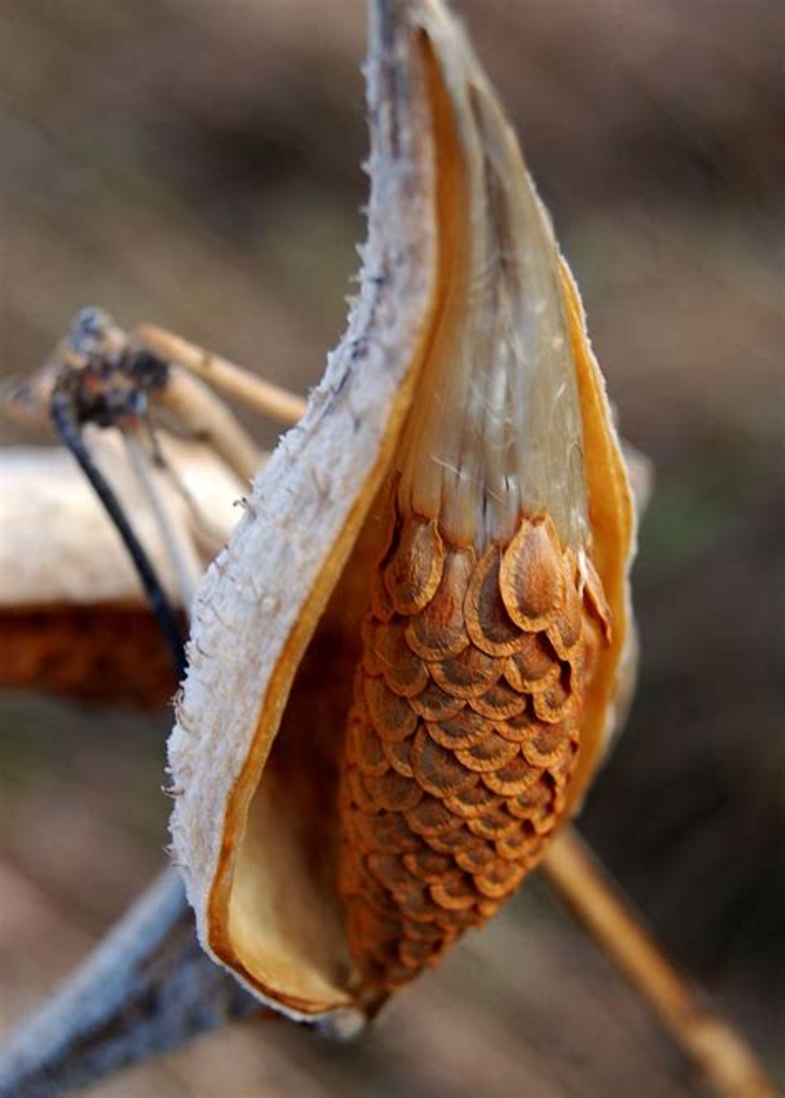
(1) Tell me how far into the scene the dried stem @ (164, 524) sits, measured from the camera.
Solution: 17.7 cm.
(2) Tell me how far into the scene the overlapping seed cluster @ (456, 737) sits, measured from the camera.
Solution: 14.2 cm.
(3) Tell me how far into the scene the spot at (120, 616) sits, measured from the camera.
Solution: 19.2 cm.
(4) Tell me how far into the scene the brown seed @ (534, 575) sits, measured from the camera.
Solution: 13.7 cm.
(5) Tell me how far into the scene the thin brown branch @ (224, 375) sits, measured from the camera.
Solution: 17.3 cm.
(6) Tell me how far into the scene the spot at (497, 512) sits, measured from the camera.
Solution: 13.6 cm.
